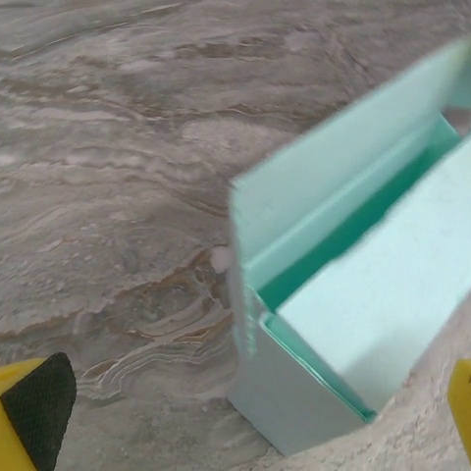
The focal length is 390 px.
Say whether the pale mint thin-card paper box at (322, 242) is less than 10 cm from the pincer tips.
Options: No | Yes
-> Yes
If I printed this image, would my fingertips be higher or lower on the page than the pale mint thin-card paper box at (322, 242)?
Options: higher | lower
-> lower
